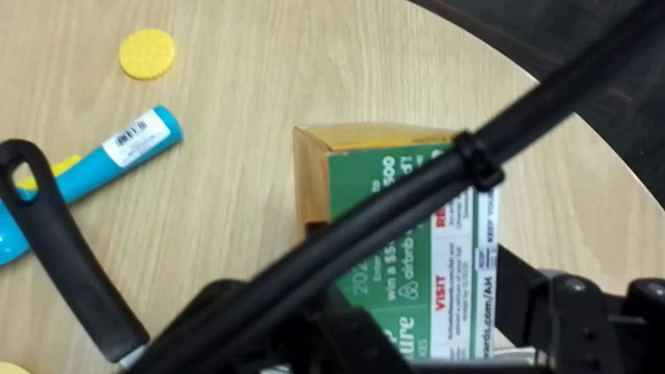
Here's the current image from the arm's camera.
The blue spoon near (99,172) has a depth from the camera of 33.8 cm.
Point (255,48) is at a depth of 39.8 cm.
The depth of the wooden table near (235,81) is 39.0 cm.
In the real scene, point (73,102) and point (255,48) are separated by 15.5 cm, point to point.
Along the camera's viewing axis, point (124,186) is 36.3 cm out.
